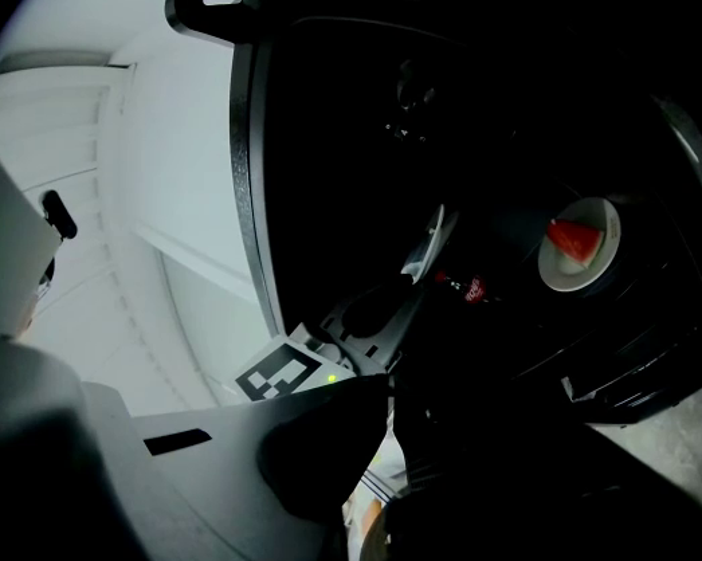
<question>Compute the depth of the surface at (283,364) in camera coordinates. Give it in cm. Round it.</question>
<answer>Approx. 15 centimetres</answer>
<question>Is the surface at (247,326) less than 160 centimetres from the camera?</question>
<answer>Yep</answer>
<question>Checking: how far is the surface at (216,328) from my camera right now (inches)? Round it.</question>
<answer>Approx. 54 inches</answer>
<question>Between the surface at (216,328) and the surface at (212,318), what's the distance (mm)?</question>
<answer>Approx. 84 millimetres</answer>
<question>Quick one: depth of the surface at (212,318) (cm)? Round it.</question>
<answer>Approx. 135 centimetres</answer>
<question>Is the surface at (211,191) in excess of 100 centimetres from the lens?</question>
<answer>Nope</answer>
